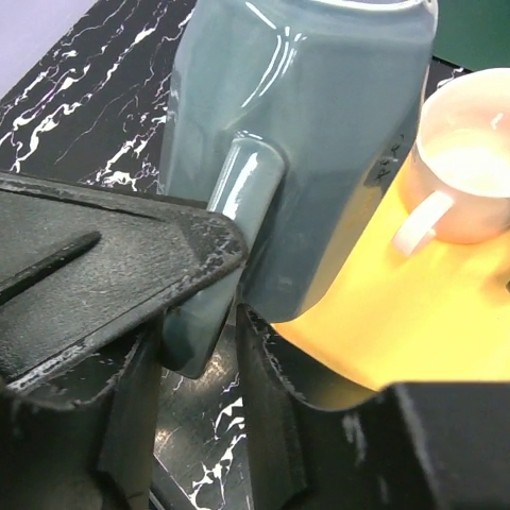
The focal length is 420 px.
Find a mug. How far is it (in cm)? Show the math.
Pixel: (487, 146)
Edges: (465, 75), (465, 243)
Apparent size = 243 − 75 = 168 px
Physical size ≈ 11.2 cm
Distance = focal length × physical size / apparent size = 420 × 11.2 / 168 = 28.0 cm
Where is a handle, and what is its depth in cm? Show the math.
Pixel: (415, 233)
Edges: (401, 251), (447, 195)
Apparent size = √((447 − 401)² + (251 − 195)²) = 72 px
Physical size ≈ 4.2 cm
Distance = focal length × physical size / apparent size = 420 × 4.2 / 72 = 24.5 cm
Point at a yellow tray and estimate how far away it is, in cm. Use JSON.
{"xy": [431, 316], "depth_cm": 29.8}
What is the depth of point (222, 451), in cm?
31.2
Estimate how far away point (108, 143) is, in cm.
45.4
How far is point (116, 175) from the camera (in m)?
0.435
